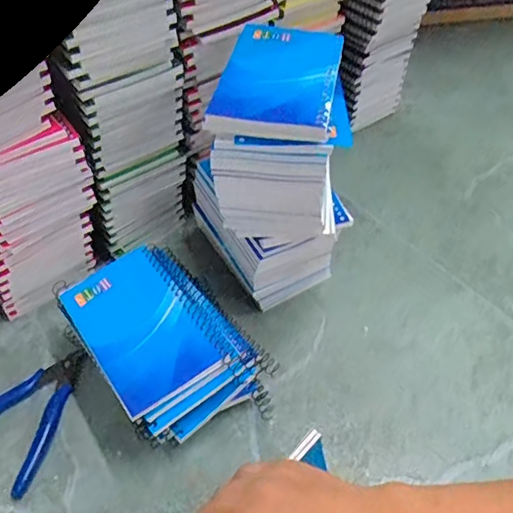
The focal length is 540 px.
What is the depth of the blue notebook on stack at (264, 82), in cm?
38.9
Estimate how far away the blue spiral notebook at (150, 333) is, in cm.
41.4
